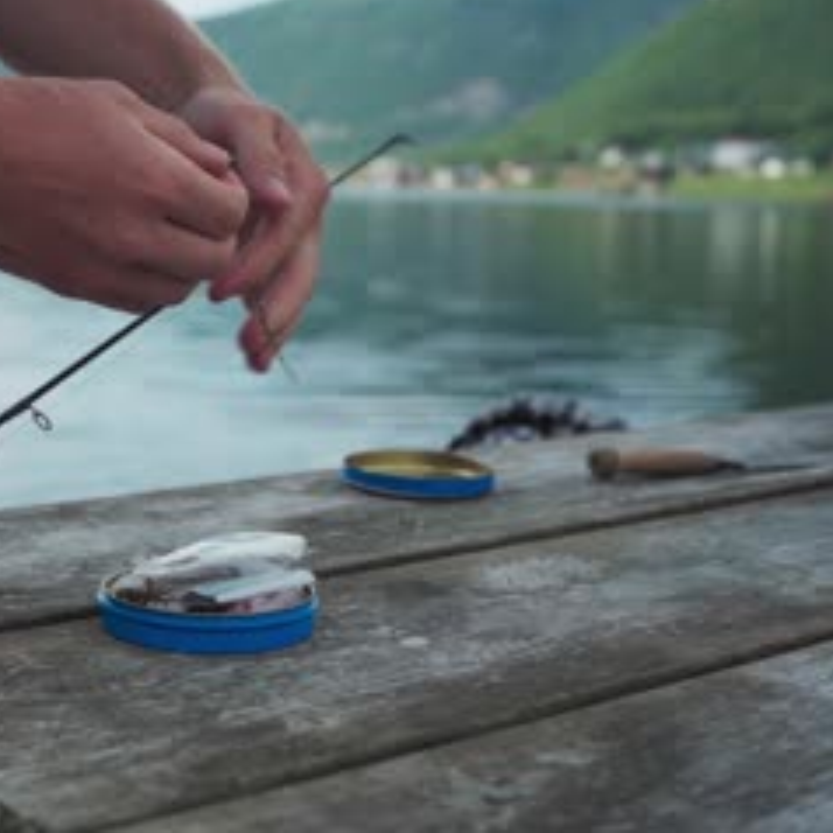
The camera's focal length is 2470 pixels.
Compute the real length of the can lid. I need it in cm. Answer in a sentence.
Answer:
Lengthwise, the can lid comes in at around 9 cm.
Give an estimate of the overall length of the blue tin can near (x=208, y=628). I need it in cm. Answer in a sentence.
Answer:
The estimate for the length of the blue tin can near (x=208, y=628) is 11 cm.
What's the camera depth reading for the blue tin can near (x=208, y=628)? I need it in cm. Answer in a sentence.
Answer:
The picture puts the blue tin can near (x=208, y=628) at a depth of 123 cm.
